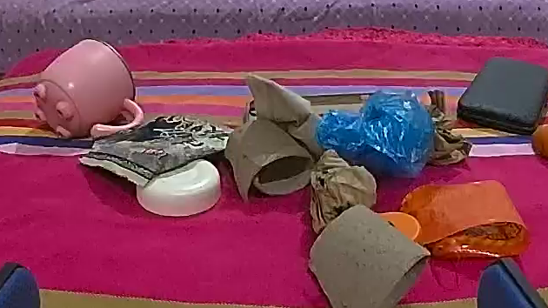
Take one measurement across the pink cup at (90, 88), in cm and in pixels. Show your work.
Actual size ≈ 8.9 cm
Opposite edges: (38, 106), (132, 75)
Size in pixels = √((132 - 38)² + (106 - 75)²) = 99 px
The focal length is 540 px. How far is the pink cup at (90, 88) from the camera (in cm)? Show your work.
Depth = focal length × actual size / size in pixels = 540 × 8.9 / 99 = 48.5 cm
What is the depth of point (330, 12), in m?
1.179
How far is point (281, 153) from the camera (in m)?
0.369
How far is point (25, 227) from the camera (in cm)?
33.7
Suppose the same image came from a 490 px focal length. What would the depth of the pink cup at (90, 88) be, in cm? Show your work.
Depth = focal length × actual size / size in pixels = 490 × 8.9 / 99 = 44.1 cm
